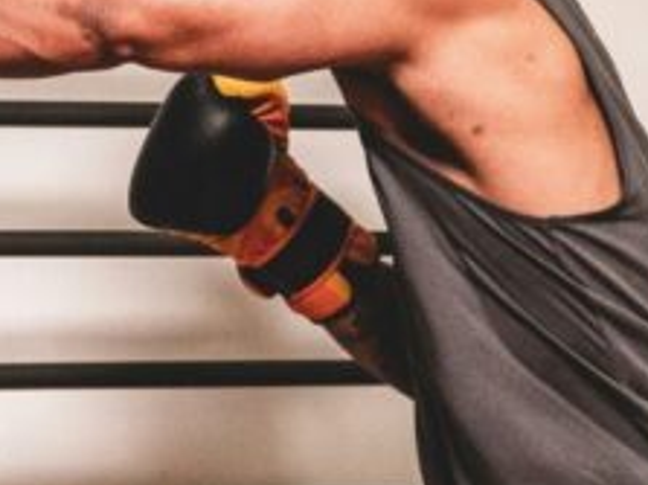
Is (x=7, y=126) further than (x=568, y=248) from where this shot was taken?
Yes

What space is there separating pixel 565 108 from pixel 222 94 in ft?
1.52

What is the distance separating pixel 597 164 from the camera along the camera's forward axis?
1599 millimetres

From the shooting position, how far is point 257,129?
1876 mm

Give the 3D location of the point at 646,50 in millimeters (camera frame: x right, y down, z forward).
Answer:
(500, -299, 2568)

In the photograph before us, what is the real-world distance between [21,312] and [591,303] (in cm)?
96

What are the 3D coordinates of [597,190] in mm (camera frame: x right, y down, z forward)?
(261, -51, 1586)

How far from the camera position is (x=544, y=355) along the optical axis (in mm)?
1578

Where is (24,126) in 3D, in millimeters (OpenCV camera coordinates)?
(-405, -157, 2181)

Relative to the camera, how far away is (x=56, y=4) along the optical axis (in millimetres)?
1461

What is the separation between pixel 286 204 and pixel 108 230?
372 mm

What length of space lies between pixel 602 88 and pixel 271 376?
0.71 metres

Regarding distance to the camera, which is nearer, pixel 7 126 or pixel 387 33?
pixel 387 33

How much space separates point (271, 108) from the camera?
2.00 metres

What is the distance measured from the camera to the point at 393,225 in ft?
5.36

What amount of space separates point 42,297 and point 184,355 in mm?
216

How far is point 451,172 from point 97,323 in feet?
2.68

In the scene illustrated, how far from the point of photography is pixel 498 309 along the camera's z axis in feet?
5.22

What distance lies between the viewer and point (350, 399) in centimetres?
237

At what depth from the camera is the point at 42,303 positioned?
2.25 metres

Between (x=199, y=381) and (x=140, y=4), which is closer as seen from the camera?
(x=140, y=4)
